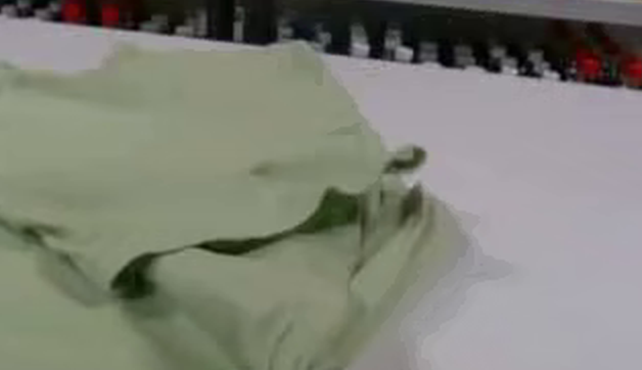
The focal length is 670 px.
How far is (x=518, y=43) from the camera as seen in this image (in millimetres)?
1286

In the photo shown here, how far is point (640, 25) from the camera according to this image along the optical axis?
1.235m

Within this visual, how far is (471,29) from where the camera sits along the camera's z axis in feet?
4.188

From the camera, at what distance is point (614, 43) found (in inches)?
50.55

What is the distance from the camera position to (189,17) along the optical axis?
4.237 ft
